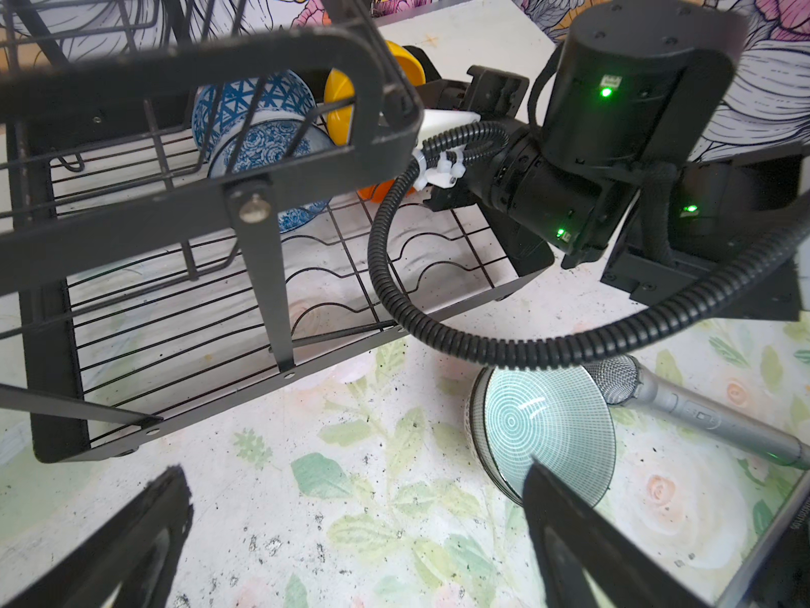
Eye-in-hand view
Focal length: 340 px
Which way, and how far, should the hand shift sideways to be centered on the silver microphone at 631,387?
My estimate is 24.7 cm right.
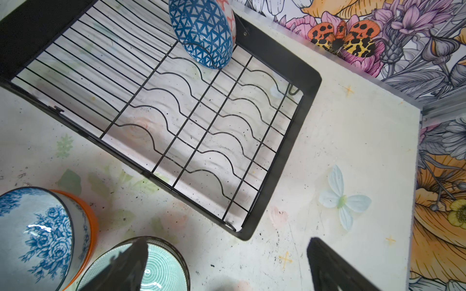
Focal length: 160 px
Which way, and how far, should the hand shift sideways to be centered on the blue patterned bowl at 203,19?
My estimate is 3.3 cm left.
